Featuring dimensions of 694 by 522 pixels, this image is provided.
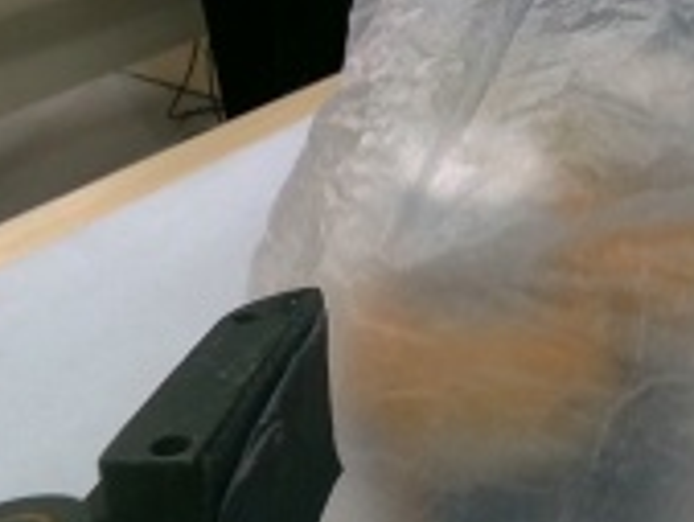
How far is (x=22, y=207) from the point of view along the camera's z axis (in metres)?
1.976

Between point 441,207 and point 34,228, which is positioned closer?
point 441,207

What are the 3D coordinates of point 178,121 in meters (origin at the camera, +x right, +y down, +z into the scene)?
(-0.397, -0.339, 2.294)

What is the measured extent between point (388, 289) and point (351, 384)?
0.019m

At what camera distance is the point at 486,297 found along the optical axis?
147 millimetres

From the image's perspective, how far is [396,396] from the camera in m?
0.158

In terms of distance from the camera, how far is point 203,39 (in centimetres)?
210.2

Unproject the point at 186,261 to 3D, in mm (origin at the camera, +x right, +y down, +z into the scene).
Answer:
(-76, 0, 458)

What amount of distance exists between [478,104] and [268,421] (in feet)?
0.272

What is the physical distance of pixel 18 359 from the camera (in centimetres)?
40.3

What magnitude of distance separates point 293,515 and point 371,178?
0.264 ft

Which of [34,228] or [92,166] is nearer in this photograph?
[34,228]

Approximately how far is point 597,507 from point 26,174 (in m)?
2.071

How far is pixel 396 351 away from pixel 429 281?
0.048 feet

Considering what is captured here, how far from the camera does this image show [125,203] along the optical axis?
52.0cm

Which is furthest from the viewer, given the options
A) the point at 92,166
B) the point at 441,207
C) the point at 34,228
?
the point at 92,166

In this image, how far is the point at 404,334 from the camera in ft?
0.504

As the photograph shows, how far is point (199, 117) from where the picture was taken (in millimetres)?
2294

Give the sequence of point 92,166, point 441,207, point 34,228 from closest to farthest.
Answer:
point 441,207 < point 34,228 < point 92,166

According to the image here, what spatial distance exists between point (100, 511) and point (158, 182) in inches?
18.89

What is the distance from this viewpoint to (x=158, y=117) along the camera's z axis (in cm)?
230.6

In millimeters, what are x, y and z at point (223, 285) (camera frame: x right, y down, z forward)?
(-56, 12, 437)

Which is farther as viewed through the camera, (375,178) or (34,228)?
(34,228)
